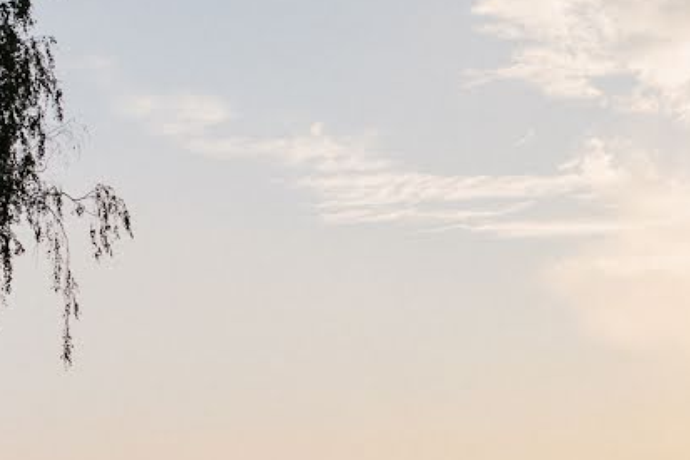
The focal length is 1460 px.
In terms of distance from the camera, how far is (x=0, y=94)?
28.4 metres

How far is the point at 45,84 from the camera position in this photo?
1137 inches

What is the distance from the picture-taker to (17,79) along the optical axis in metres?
28.5

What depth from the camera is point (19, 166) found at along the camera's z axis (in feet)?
93.1
